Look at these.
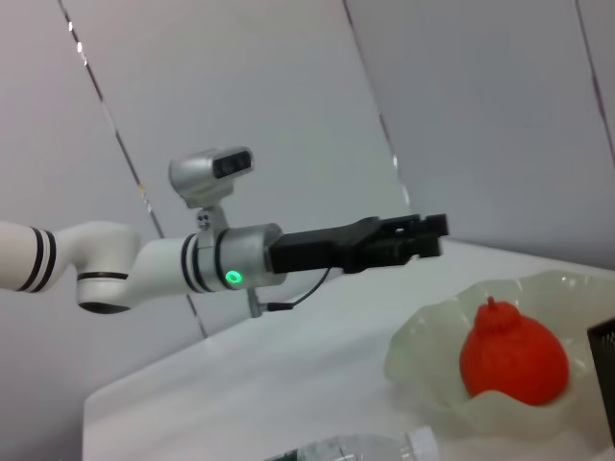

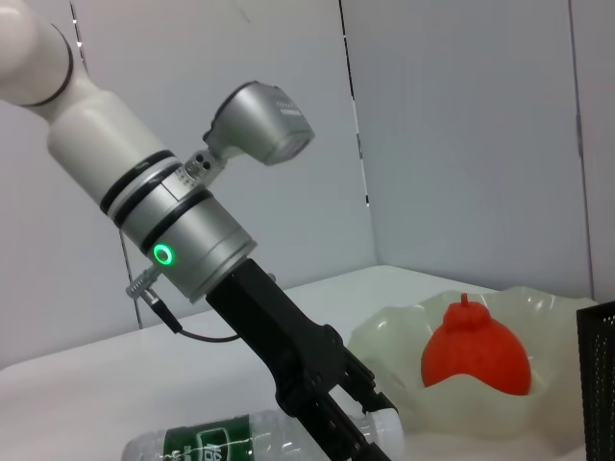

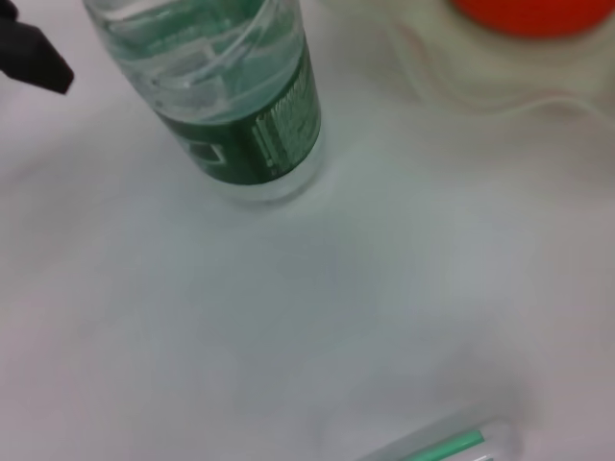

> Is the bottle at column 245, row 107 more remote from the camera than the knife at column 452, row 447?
No.
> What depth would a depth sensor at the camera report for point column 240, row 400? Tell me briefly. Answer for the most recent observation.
The depth at point column 240, row 400 is 23.5 cm.
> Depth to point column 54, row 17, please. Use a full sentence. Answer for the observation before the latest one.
The distance from the camera to point column 54, row 17 is 75.4 cm.
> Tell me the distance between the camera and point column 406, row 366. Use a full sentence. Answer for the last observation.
The camera sees point column 406, row 366 at a depth of 23.1 cm.
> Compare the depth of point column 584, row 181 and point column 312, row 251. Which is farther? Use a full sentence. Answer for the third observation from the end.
Of point column 584, row 181 and point column 312, row 251, the one with the larger depth is point column 584, row 181.
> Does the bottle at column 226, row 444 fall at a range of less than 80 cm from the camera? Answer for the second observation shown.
Yes.
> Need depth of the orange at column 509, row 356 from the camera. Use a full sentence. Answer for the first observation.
The estimated depth of the orange at column 509, row 356 from the camera is 45.7 cm.
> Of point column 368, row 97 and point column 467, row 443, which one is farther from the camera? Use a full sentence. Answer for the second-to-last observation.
Ranking point column 467, row 443 and point column 368, row 97 by depth, the farther comes out as point column 368, row 97.
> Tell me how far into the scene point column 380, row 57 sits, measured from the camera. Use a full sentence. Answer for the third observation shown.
Point column 380, row 57 lies at roughly 27.8 cm from the camera.
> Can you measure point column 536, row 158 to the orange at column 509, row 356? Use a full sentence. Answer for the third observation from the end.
The estimated distance from the orange at column 509, row 356 to point column 536, row 158 is 33.6 cm.
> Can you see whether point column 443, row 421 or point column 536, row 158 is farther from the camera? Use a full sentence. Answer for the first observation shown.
Of point column 443, row 421 and point column 536, row 158, the one with the larger depth is point column 536, row 158.
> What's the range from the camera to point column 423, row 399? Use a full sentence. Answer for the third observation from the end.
Point column 423, row 399 lies at roughly 46.8 cm from the camera.
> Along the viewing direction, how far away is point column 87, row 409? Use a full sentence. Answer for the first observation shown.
Point column 87, row 409 appears at a camera distance of 77.1 cm.
